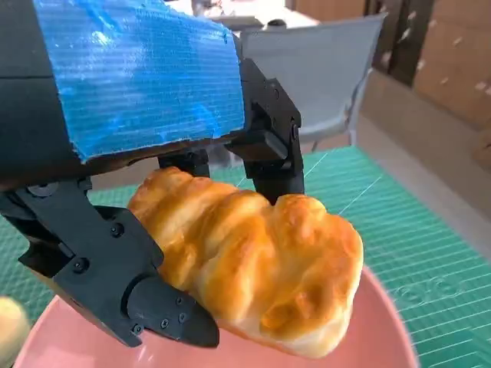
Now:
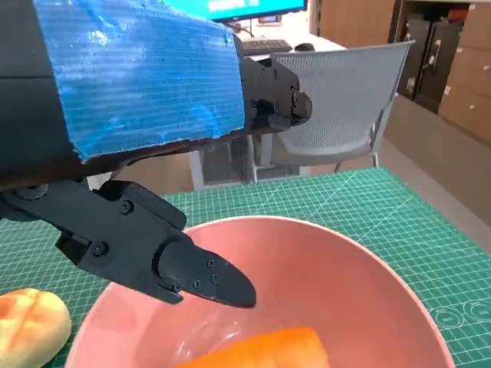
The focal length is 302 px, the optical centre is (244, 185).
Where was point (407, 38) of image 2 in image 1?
[382, 10]
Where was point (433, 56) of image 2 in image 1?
[408, 28]
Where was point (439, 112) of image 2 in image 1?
[414, 87]
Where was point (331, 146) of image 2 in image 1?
[307, 124]
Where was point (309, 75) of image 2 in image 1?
[282, 53]
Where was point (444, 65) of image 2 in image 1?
[418, 38]
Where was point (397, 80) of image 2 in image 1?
[370, 55]
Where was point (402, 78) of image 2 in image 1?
[376, 53]
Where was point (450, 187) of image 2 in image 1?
[424, 161]
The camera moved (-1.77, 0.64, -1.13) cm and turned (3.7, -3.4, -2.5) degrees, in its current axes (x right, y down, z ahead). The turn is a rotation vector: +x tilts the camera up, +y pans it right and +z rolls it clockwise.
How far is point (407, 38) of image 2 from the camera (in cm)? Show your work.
Same point in image 1: (382, 10)
Lens distortion: small
Corrected for the turn = (382, 10) rotated by (-3.7, 3.4, 2.5) degrees = (406, 37)
Disparity in x = 406 - 407 = -1 px, too small to triangulate
Depth ≈ 271.5 cm
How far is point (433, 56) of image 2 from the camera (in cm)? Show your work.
Same point in image 1: (408, 28)
Lens distortion: small
Corrected for the turn = (408, 28) rotated by (-3.7, 3.4, 2.5) degrees = (433, 55)
Disparity in y = 55 - 56 = -1 px, too small to triangulate
Depth ≈ 242.0 cm
